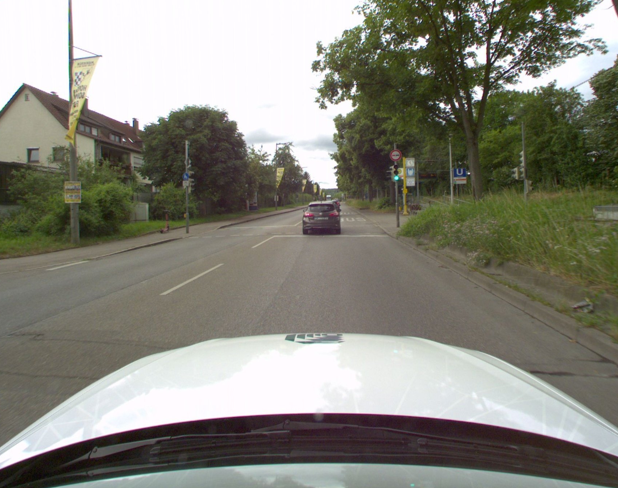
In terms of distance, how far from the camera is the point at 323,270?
8003 mm

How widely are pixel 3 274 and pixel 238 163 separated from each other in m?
21.6

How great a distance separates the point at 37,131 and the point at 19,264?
86.5ft

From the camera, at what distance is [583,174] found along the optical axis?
28.2 meters

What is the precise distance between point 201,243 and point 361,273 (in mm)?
9030

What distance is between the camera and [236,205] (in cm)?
4058

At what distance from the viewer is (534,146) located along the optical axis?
34623mm

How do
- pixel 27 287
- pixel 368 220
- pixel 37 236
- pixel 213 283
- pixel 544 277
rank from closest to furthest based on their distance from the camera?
pixel 544 277
pixel 213 283
pixel 27 287
pixel 37 236
pixel 368 220

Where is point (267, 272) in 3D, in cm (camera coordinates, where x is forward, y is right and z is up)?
(790, -92, -58)

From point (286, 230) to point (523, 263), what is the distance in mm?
13397

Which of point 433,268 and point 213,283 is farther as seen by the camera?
point 433,268

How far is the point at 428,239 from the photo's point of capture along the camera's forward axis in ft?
36.9

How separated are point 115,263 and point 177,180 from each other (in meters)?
19.3

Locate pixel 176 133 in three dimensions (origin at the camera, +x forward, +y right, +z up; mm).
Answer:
(27328, -10661, 8773)

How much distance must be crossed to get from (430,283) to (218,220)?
25507 millimetres

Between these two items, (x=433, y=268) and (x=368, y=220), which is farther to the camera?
(x=368, y=220)

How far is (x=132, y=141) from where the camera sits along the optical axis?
4128 cm

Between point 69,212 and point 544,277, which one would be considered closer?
point 544,277

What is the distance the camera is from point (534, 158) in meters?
34.6

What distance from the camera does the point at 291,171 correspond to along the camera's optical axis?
71757mm

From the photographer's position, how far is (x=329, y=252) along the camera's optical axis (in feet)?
34.6

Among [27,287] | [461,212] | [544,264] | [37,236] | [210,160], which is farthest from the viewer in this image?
[210,160]

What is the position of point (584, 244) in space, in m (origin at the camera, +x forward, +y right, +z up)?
(5.00, 3.88, 0.01)
